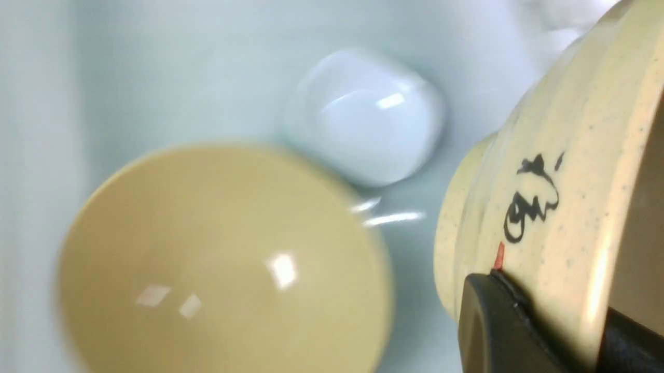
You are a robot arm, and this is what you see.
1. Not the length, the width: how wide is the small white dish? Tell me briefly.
14.5 centimetres
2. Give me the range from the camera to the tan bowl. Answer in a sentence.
It's about 9.9 centimetres away.
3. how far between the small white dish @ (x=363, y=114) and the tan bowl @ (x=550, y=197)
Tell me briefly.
About 36.6 centimetres apart.
